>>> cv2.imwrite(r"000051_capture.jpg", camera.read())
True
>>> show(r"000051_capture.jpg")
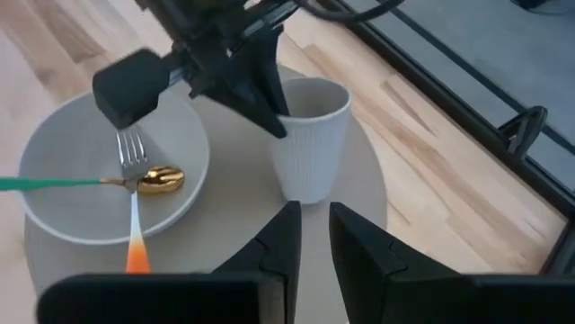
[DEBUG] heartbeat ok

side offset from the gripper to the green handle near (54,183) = 21.1 cm left.
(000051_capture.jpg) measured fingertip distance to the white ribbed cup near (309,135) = 13.2 cm.
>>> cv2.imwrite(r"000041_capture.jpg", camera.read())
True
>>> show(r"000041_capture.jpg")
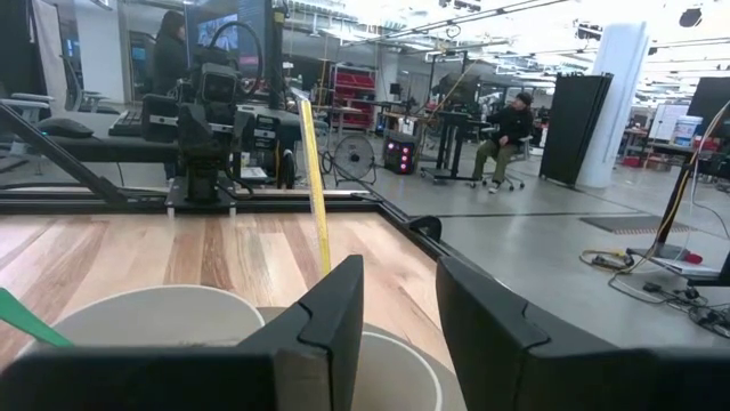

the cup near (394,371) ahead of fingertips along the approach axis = 8.6 cm.
